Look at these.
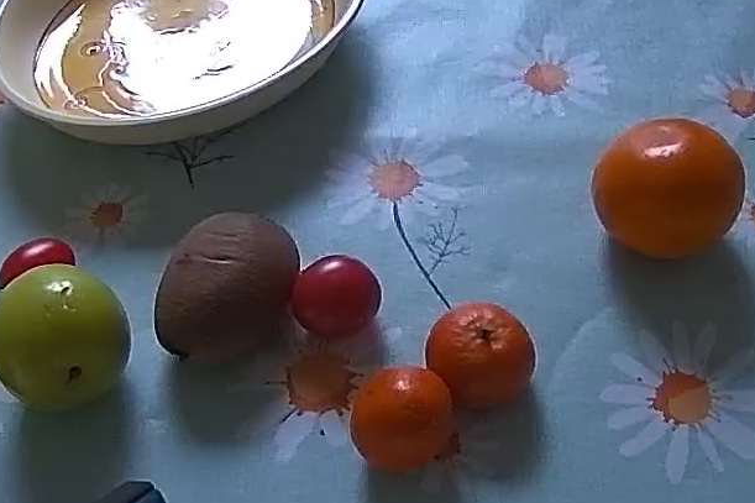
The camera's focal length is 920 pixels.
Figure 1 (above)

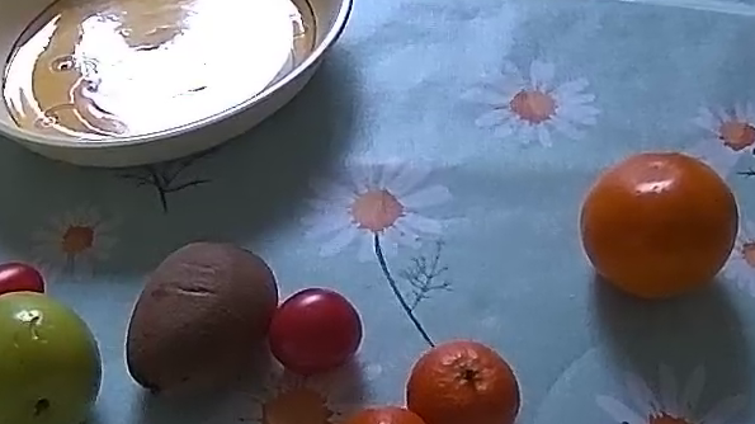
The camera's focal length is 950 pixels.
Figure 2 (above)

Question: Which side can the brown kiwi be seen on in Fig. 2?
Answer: left

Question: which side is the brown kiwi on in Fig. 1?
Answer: left

